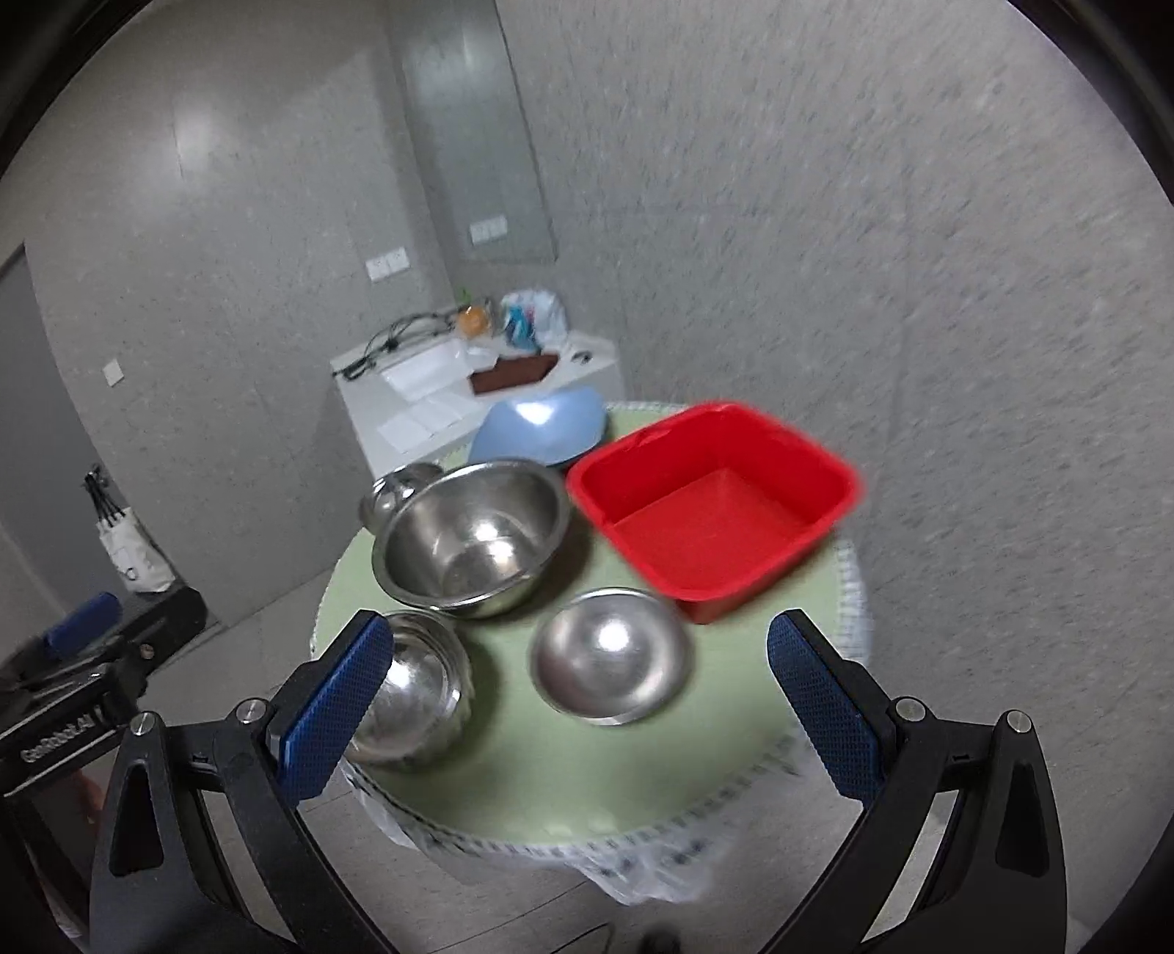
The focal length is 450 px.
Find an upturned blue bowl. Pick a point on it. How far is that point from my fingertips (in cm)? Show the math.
Where the fingertips would meet: pixel (580, 609), depth ~ 12.9 cm
Upturned blue bowl: pixel (543, 426), depth ~ 63.0 cm
Forward = object depth - fingertip depth = 63.0 - 12.9 = 50.1 cm
Right of the fingertips ~ -4.8 cm
Down from the fingertips ~ -11.8 cm
Straight-line distance = sqrt(forward**2 + right**2 + down**2) = sqrt(50.1**2 + (-4.8)**2 + (-11.8)**2) = 51.7 cm
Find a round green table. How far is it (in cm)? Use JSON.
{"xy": [587, 772], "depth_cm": 27.6}
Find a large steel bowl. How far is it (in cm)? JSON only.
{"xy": [470, 536], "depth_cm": 49.8}
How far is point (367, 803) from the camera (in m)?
0.290
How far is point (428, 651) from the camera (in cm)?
33.3
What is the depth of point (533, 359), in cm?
106.6
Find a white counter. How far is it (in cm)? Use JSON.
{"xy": [363, 409], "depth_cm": 113.7}
